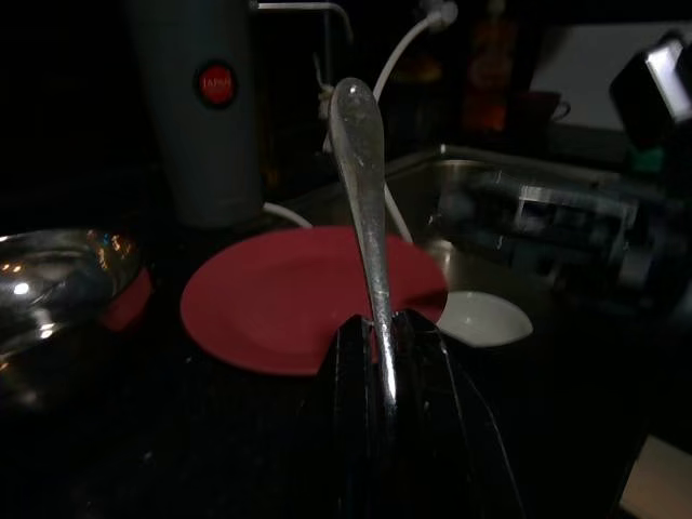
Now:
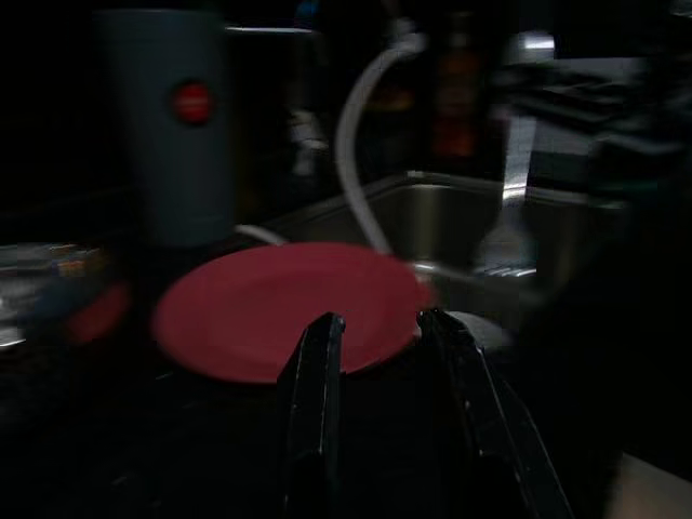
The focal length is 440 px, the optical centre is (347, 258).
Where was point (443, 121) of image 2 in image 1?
[475, 93]
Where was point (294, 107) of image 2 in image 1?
[323, 81]
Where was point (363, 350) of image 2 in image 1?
hidden
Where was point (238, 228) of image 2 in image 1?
[262, 207]
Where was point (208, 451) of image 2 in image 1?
[227, 436]
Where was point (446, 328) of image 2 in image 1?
on the gripper
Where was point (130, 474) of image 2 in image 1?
[156, 454]
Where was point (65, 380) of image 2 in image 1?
[97, 364]
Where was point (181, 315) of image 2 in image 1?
[205, 300]
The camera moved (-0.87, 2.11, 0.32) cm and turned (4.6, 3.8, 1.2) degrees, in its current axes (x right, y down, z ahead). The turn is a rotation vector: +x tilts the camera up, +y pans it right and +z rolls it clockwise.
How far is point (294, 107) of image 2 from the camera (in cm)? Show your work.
In image 1: (323, 81)
Lens distortion: small
Corrected for the turn = (323, 81) rotated by (-4.6, -3.8, -1.2) degrees = (291, 121)
Parallax in y = 121 - 107 = 14 px
Pixels from centre = 121 - 258 = -137 px
Depth = (focal length * move down - pixels from centre * move ahead) / parallax = (440 * 2.11 - (-137) * 0.32) / 14 = (928.4 - (-43.84)) / 14 = 972.24 / 14 = 69.4 cm
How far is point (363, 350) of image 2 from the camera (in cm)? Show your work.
In image 1: hidden, so can't triangulate
Depth ~ 31.6 cm
